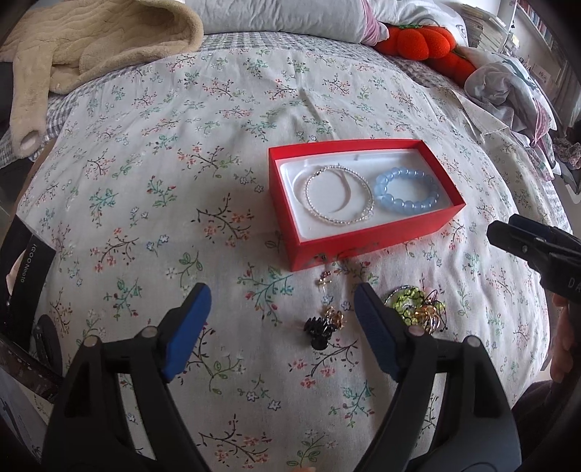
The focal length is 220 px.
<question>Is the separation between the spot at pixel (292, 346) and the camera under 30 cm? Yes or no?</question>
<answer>Yes.</answer>
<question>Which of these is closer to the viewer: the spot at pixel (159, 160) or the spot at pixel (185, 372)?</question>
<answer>The spot at pixel (185, 372) is closest.</answer>
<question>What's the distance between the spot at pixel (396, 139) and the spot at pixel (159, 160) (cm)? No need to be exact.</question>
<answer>I get 27 cm.</answer>
